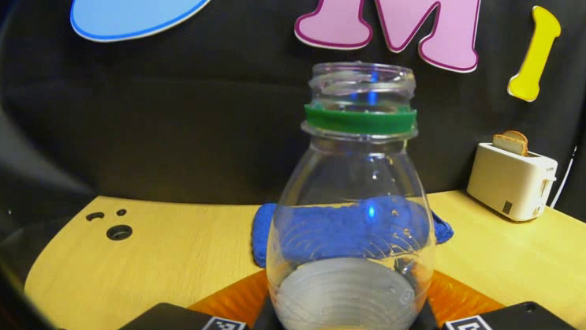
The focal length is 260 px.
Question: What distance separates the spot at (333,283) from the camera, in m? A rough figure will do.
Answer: 0.07 m

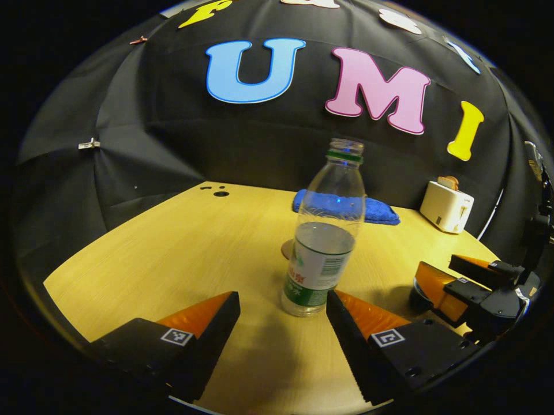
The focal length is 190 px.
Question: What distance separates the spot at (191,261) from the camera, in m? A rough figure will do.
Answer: 0.28 m

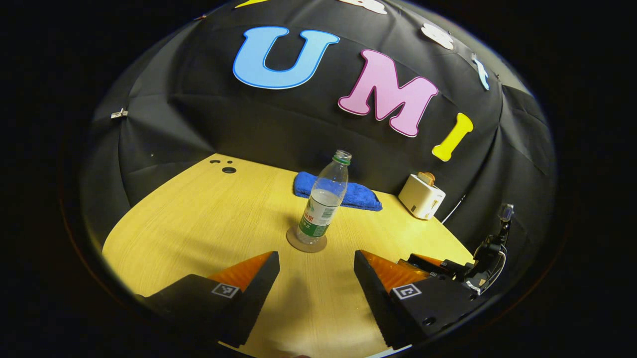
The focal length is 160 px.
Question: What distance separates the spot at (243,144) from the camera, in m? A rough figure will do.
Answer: 0.57 m

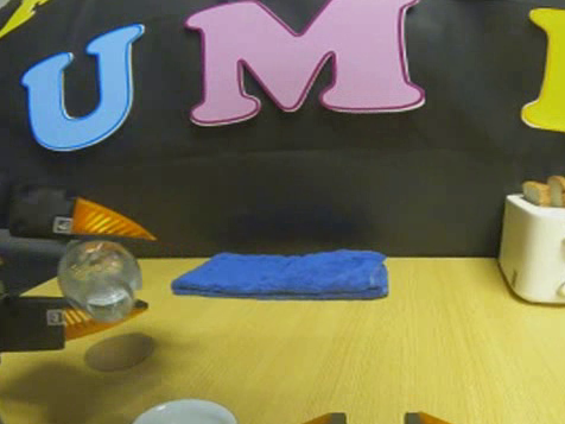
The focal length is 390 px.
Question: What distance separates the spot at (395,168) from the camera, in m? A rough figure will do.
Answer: 0.63 m

